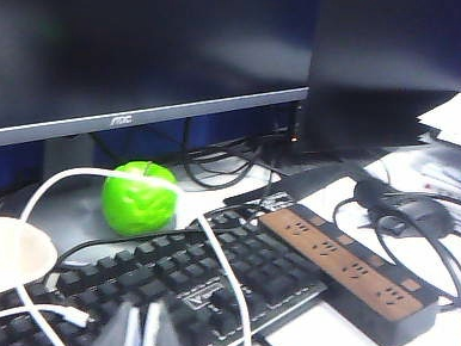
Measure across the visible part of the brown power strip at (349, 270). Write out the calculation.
Actual span ≈ 19.2 cm
Edge pixels: (276, 211), (423, 331)
Span in pixels = √((423 - 276)² + (331 - 211)²) = 190 px
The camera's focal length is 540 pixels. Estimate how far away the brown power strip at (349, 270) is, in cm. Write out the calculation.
Distance = focal length × actual span / span in pixels = 540 × 19.2 / 190 = 54.6 cm
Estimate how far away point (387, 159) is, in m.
0.873
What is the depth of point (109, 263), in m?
0.486
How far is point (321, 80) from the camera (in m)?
0.774
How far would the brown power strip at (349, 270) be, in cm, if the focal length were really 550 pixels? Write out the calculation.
Distance = focal length × actual span / span in pixels = 550 × 19.2 / 190 = 55.6 cm
